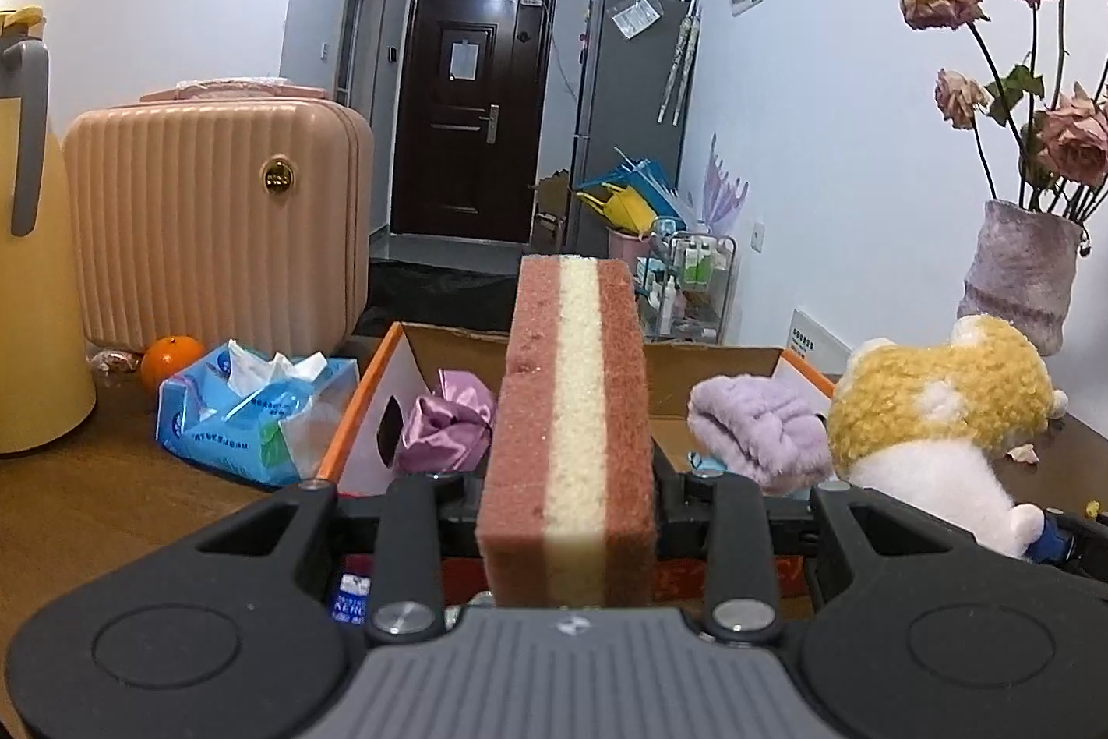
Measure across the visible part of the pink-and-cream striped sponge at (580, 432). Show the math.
Real span ≈ 3.0 cm
Endpoints: (494, 432), (651, 432)
Span in the image = 651 − 494 = 157 px
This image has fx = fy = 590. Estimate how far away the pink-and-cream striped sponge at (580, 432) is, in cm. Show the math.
Depth = focal length × real span / span in the image = 590 × 3.0 / 157 = 11.3 cm
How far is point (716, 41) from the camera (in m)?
2.45
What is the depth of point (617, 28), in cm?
278.8
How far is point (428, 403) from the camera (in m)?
0.33
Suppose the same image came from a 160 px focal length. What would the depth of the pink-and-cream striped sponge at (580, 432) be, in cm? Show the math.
Depth = focal length × real span / span in the image = 160 × 3.0 / 157 = 3.1 cm
